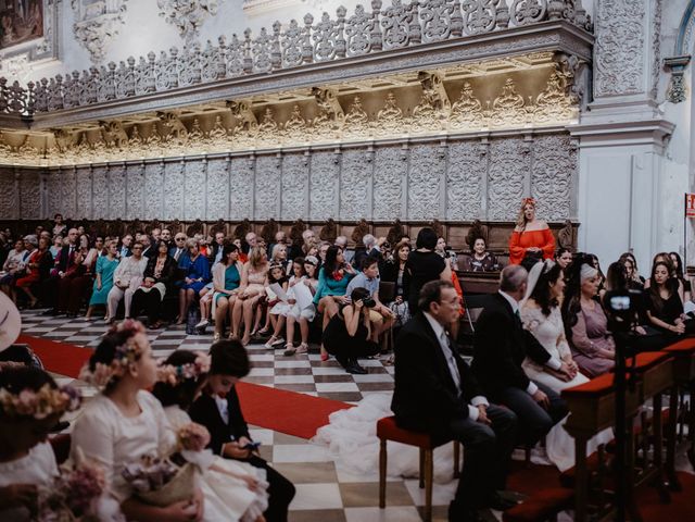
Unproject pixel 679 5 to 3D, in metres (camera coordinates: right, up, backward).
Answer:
(4.70, 3.61, -9.27)

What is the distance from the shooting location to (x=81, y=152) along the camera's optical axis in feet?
58.6

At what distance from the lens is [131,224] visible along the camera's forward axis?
15922mm

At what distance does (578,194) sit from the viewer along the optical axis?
948cm

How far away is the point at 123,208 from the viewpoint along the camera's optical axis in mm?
16578

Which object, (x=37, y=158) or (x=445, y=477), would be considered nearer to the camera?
(x=445, y=477)

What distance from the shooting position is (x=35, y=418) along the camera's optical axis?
216 centimetres

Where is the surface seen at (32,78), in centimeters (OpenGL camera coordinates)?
(-1006, 580, -2086)

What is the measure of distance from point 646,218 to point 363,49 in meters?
4.94

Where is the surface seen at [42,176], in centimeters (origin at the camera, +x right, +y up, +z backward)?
(-869, 240, -1867)

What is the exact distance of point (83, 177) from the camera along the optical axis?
1766 cm

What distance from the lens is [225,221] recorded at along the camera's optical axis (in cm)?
1411

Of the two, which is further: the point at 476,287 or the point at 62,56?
the point at 62,56

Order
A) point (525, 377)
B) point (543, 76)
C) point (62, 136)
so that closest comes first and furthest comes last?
point (525, 377), point (543, 76), point (62, 136)

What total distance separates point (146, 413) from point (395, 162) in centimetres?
948

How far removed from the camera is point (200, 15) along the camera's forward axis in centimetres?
1552

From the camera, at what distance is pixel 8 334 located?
423 cm

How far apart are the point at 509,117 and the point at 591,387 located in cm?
787

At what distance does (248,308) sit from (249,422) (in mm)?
3714

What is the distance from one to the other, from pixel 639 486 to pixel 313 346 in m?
5.65

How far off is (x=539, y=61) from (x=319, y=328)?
16.5 ft

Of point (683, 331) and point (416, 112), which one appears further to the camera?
point (416, 112)

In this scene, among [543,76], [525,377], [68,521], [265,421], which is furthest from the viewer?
[543,76]
